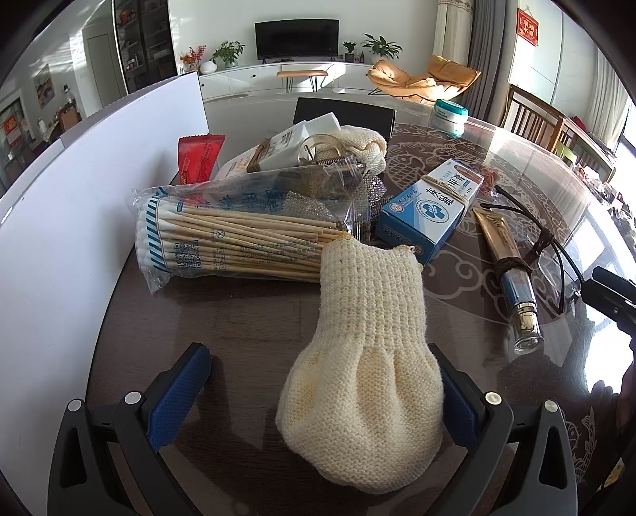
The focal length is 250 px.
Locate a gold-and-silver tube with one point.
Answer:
(512,278)

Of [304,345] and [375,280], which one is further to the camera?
[304,345]

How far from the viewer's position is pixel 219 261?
0.12 metres

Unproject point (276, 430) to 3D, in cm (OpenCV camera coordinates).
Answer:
(-1.6, 6.8, 9.2)

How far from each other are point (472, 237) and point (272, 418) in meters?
0.18

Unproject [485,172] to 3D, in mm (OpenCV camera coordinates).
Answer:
(217, -129, 229)

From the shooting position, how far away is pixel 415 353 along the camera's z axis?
0.08m

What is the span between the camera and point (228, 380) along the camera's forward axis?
104 mm

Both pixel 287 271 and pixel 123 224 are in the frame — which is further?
pixel 123 224

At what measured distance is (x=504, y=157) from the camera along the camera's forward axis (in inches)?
10.88

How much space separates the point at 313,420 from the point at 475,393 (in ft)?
0.19

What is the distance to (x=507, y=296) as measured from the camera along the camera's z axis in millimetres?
115

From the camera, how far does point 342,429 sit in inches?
2.36

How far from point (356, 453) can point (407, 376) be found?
0.03 metres

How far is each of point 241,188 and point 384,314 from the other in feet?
0.33

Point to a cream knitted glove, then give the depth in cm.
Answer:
[357, 357], 7.8 cm

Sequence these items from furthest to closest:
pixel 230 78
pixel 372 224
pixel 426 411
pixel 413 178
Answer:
pixel 230 78 → pixel 413 178 → pixel 372 224 → pixel 426 411

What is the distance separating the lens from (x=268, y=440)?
0.09 m

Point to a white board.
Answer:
(79,198)

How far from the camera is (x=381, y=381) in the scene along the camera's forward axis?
0.07 meters

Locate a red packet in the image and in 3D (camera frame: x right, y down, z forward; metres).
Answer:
(199, 158), at (-0.083, -0.086, 0.153)

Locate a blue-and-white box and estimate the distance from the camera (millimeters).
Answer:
[433,206], 139 millimeters
